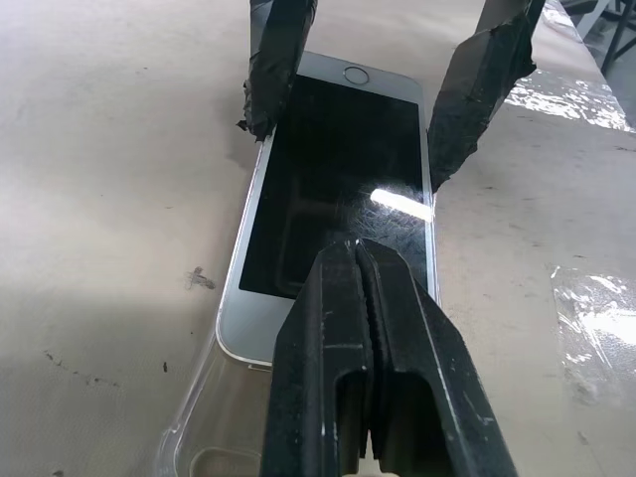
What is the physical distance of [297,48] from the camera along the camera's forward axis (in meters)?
0.108

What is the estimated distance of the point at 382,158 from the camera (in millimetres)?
122

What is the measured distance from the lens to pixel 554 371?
9.9 centimetres

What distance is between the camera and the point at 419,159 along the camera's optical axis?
0.411 feet

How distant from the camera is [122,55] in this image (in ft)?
0.492

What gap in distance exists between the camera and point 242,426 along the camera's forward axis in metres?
0.083

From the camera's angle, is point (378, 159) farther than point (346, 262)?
Yes

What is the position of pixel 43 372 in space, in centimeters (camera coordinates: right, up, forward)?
(-5.7, -2.8, 8.1)

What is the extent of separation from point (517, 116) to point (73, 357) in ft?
0.616

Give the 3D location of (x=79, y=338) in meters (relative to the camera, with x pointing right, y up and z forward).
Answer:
(-0.053, -0.022, 0.086)

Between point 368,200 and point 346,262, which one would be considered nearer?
point 346,262

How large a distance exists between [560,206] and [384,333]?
11.2cm

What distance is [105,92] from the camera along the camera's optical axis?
0.444 ft

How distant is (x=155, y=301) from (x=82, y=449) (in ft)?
0.107

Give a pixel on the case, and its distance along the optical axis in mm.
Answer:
(205, 437), 80 mm

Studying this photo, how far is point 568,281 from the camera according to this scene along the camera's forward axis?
118 millimetres

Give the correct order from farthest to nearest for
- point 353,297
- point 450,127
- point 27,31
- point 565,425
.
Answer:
point 27,31 > point 450,127 > point 565,425 > point 353,297

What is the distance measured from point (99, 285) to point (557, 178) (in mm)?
159
